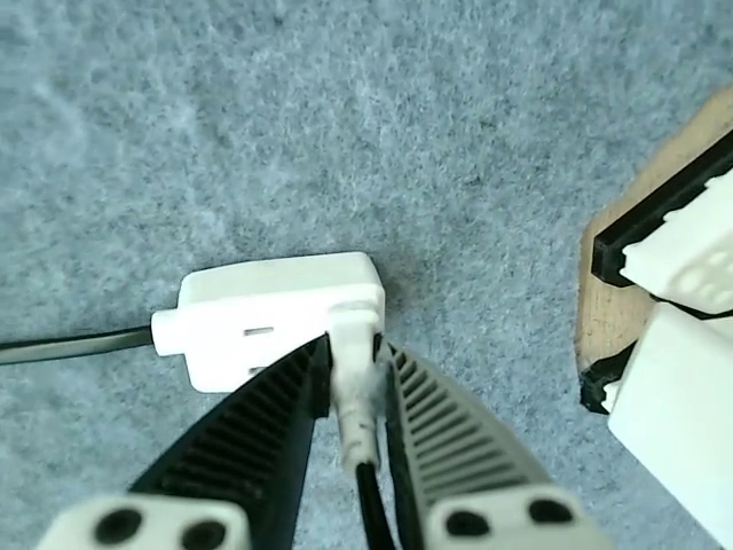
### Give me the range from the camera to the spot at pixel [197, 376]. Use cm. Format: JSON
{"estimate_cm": 12.7}

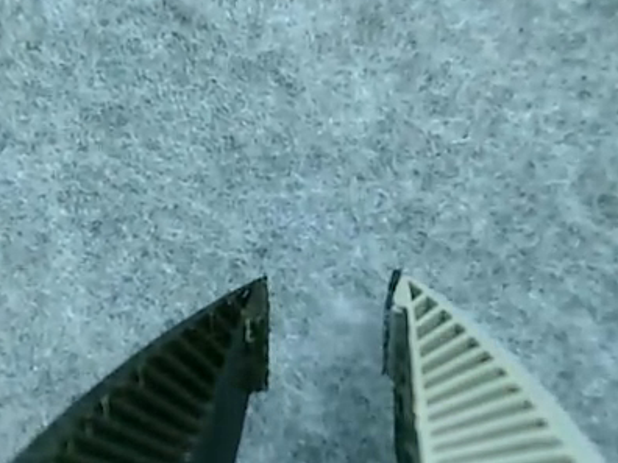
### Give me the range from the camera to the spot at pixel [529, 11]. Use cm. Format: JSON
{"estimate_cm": 11.8}

